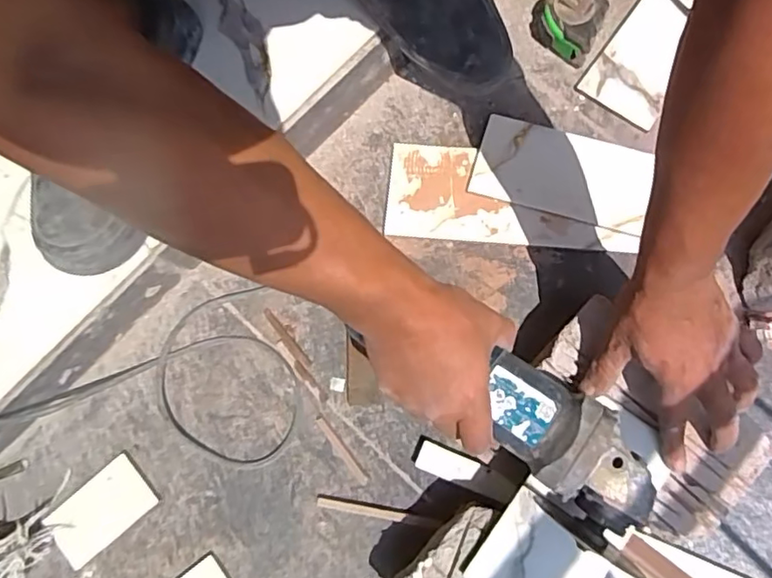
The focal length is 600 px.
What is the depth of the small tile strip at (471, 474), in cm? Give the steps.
Endpoints: (414, 450), (514, 494)
True size: about 10.1 cm
Size in the image = sqrt((514 - 414)^2 + (494 - 450)^2) = 109 px
Distance = focal length * true size / size in the image = 600 * 10.1 / 109 = 55.6 cm
